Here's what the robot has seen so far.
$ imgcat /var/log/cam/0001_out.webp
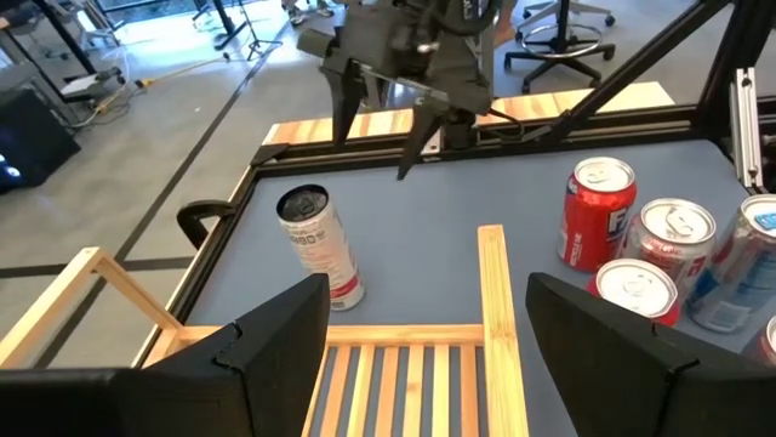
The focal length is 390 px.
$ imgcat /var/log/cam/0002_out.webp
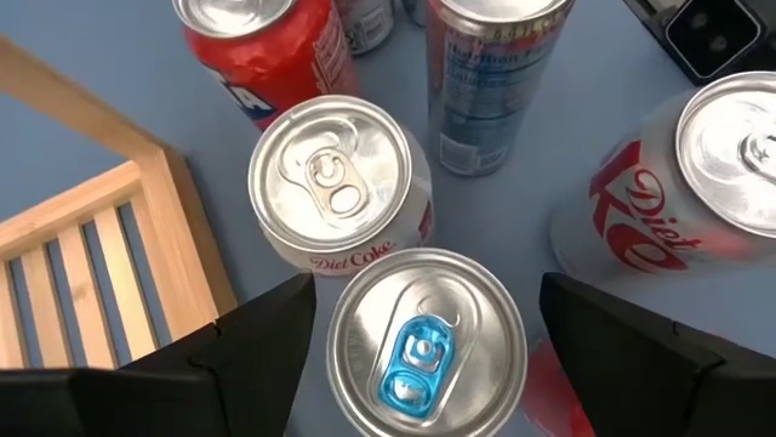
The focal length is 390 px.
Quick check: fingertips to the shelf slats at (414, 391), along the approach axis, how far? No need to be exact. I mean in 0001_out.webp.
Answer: 21 centimetres
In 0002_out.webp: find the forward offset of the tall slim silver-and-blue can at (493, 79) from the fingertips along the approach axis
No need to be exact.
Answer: 6 centimetres
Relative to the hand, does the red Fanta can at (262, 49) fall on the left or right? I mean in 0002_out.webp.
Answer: Left
